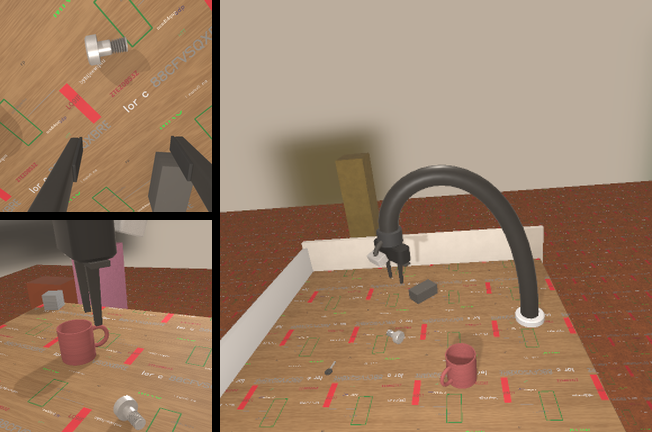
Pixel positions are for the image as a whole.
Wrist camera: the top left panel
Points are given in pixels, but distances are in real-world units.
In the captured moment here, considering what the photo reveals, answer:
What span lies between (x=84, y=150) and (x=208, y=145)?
20.5 cm

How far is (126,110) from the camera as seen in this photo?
30.2 centimetres

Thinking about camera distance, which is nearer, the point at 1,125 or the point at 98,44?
the point at 98,44

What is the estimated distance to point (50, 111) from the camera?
30.1cm

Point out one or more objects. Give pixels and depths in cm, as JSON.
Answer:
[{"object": "bolt", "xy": [103, 48], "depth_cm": 24.4}, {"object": "block", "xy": [168, 185], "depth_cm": 29.9}]

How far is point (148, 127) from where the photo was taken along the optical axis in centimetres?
31.2

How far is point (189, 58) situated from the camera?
27.8 centimetres

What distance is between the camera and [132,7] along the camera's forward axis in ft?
0.839

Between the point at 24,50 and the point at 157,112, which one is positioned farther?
the point at 157,112

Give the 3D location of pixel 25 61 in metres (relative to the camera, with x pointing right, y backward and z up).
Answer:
(-0.114, -0.276, 0.063)

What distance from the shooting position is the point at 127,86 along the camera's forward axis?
0.290m

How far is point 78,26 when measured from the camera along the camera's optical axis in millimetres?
262

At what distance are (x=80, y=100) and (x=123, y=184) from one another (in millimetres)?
171

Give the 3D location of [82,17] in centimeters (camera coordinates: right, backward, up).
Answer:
(-3.1, -25.9, 11.8)

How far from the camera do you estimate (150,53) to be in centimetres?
27.5

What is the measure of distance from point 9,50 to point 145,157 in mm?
266

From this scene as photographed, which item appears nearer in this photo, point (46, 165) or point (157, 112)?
point (157, 112)

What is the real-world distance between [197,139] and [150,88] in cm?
12.0
